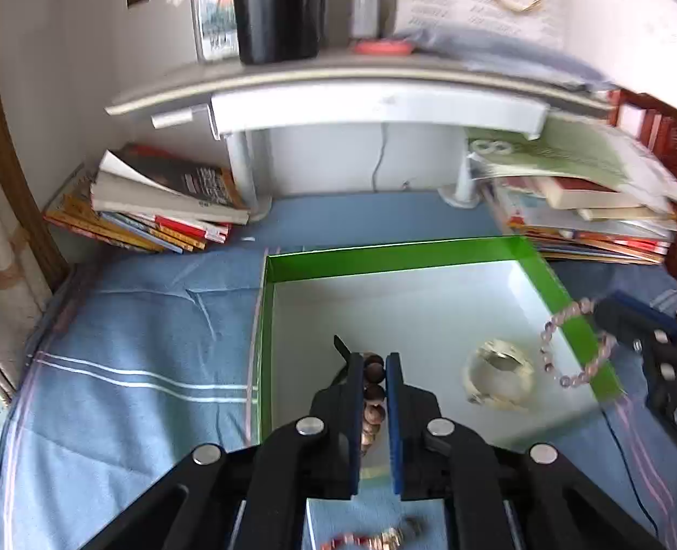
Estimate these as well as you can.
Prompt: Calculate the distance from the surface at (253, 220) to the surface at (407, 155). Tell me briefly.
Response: 10.9 inches

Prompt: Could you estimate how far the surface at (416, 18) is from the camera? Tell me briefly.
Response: I'd estimate 11.3 inches.

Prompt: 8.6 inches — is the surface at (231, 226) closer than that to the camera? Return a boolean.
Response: False

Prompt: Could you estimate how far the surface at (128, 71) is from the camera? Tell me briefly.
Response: About 14.9 inches from the camera.

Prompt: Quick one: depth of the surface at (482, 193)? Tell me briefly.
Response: 20.6 inches, roughly.

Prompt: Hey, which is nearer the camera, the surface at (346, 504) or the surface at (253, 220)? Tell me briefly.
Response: the surface at (346, 504)

